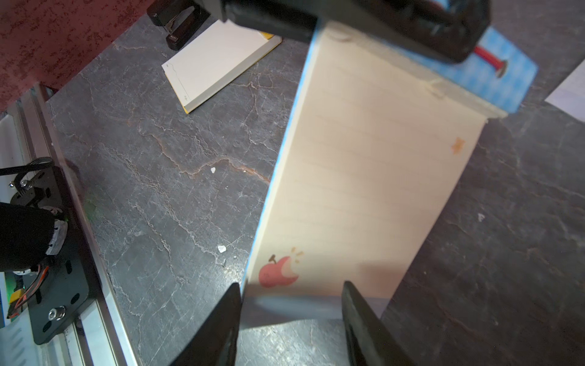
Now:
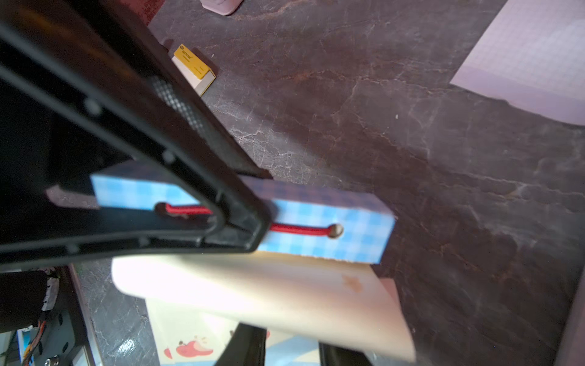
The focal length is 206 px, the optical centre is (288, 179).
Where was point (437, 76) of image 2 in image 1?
[530, 92]
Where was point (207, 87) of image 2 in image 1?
[272, 49]
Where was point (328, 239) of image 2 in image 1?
moved
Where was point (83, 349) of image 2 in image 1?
[95, 303]
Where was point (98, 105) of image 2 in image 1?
moved
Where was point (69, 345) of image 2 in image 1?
[80, 297]
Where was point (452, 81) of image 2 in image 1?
[546, 99]
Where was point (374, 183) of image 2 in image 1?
[461, 180]
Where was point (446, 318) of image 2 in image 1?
[529, 315]
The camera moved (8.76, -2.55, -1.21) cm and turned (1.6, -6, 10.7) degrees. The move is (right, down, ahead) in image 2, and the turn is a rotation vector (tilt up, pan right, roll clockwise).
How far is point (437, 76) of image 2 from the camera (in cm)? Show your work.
In image 1: (530, 92)
Lens distortion: small, but non-square pixels can throw off triangulation
Depth by eye ≈ 16.9 cm
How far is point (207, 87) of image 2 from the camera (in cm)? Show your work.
In image 1: (272, 49)
Lens distortion: small, but non-square pixels can throw off triangulation
Depth by eye ≈ 27.9 cm
